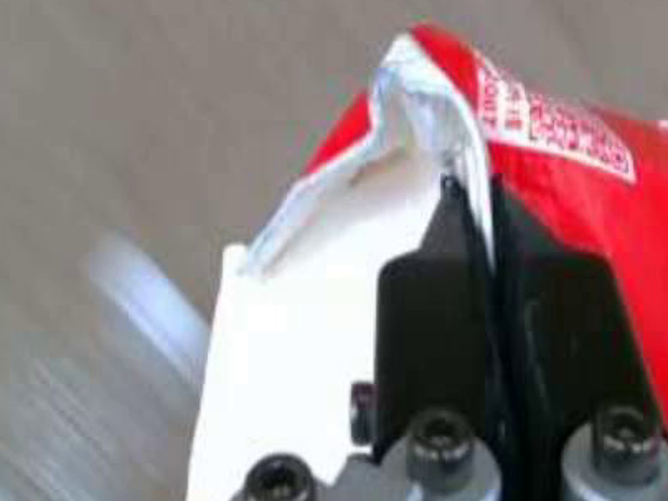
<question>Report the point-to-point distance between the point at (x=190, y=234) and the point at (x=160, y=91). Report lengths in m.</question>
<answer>0.065</answer>
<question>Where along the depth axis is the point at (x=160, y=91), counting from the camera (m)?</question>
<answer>0.440</answer>
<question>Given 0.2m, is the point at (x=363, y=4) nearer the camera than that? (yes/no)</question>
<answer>No</answer>
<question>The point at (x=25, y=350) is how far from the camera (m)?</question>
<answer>0.407</answer>
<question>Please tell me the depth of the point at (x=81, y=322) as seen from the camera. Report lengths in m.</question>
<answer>0.408</answer>
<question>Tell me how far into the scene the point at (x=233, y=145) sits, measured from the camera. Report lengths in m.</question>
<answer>0.432</answer>
